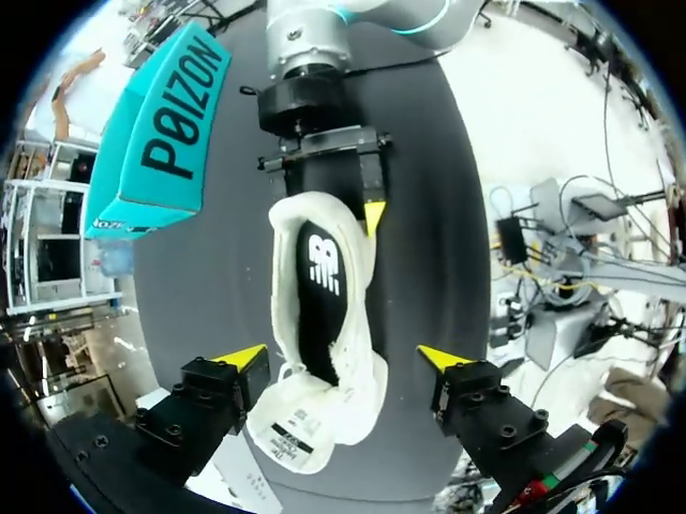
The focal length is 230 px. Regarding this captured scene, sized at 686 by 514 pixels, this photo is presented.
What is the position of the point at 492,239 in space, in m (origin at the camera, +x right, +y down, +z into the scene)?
(0.612, -0.097, 0.783)

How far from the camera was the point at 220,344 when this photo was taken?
1.023 ft

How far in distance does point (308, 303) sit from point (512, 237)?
0.910m

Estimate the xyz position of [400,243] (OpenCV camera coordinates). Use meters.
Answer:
(0.064, -0.022, 0.248)

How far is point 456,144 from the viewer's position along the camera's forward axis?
0.748 feet

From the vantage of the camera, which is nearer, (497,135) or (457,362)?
(457,362)

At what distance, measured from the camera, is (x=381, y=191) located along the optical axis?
8.21 inches

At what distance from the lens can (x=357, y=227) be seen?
20.3 cm

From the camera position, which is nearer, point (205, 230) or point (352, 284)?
point (352, 284)

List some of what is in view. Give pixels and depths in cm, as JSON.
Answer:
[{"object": "black insole", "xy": [323, 290], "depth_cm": 23.4}]

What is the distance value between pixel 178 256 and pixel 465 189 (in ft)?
1.503

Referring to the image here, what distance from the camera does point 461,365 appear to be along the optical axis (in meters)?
0.078

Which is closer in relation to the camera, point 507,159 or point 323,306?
point 323,306

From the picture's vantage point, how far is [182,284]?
32.8 cm

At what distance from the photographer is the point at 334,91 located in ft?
0.480

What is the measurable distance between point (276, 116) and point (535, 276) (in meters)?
1.039

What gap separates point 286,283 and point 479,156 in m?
1.019

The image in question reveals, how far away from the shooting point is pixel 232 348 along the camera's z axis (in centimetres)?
30.6
